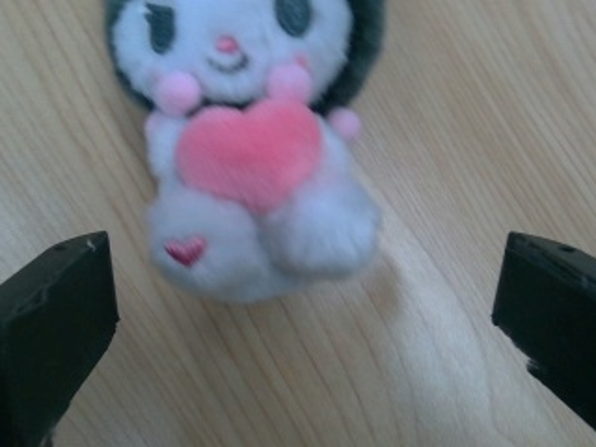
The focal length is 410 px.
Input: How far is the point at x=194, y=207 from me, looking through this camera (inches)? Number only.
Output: 3.7
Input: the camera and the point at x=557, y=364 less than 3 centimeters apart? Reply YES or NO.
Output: NO
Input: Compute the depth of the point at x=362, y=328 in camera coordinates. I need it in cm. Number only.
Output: 13.0
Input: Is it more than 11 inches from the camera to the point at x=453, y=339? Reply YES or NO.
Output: NO
